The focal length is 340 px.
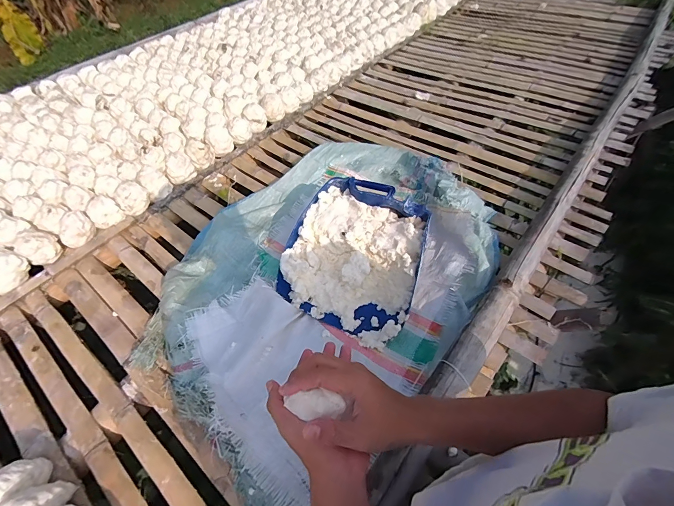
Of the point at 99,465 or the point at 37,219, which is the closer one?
the point at 99,465

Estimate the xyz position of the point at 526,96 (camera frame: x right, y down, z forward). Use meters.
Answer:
(0.668, -0.551, 1.204)

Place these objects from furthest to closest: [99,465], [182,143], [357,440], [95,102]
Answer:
[95,102]
[182,143]
[99,465]
[357,440]

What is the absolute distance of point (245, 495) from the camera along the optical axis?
1.774ft

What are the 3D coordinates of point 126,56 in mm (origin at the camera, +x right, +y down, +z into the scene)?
(-904, -843, 1466)

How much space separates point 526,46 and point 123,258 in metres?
1.693

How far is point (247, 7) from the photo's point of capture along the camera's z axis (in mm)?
1744

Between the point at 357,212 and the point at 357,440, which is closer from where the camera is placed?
the point at 357,440

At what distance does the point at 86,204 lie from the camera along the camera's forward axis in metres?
0.949

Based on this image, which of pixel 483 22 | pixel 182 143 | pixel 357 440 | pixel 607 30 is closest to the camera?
pixel 357 440

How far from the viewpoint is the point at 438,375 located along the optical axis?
570 mm

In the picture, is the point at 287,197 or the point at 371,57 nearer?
the point at 287,197

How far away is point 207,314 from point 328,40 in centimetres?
130.5

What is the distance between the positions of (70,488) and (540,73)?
1.765m

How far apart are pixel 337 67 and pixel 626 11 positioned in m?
1.356

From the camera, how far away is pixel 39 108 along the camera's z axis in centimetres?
122.2

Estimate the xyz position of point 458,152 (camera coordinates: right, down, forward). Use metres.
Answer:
(0.378, -0.313, 1.064)

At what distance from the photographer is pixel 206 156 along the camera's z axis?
1088 mm

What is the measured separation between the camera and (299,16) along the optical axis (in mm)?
1648

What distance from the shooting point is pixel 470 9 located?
67.35 inches

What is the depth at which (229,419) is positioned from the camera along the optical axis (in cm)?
58.3

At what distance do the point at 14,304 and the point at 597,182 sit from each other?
1518 millimetres

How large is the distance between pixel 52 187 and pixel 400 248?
3.212 ft
